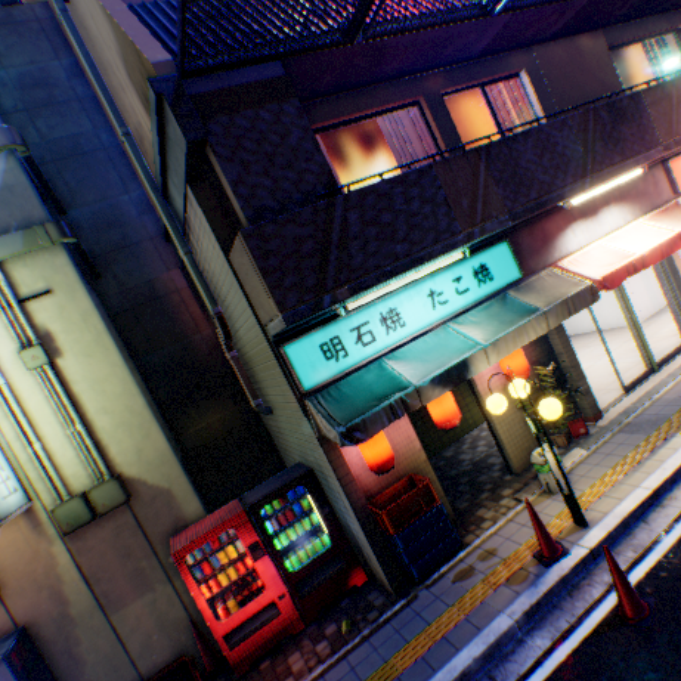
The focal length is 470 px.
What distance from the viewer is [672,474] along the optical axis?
20.6ft

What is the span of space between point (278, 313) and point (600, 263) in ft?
20.5

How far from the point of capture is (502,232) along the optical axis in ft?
26.3

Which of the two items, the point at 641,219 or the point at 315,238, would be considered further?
the point at 641,219

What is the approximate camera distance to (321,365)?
677 centimetres

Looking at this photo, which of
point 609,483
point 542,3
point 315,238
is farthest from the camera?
point 542,3

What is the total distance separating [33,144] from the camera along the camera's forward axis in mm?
10132

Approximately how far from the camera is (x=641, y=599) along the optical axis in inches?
190

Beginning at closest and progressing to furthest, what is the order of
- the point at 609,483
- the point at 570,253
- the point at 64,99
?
the point at 609,483 < the point at 570,253 < the point at 64,99

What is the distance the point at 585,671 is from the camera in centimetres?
443

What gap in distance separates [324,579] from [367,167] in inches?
269

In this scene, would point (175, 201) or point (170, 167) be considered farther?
point (175, 201)

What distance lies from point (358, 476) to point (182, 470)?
282 centimetres

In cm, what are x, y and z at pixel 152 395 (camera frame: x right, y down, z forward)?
(-381, 114, 1024)

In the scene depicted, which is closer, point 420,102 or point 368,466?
point 368,466

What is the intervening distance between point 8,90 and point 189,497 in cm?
876

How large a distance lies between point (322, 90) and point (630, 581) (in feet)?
26.0

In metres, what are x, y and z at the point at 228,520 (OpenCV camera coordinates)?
(-1.59, 2.64, 7.08)

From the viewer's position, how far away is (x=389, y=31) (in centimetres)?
650

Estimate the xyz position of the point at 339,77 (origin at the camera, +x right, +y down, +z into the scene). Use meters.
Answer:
(0.02, -3.96, 7.23)

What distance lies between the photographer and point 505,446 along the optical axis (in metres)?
8.47

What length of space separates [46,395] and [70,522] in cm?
187

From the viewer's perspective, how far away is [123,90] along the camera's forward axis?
7737mm
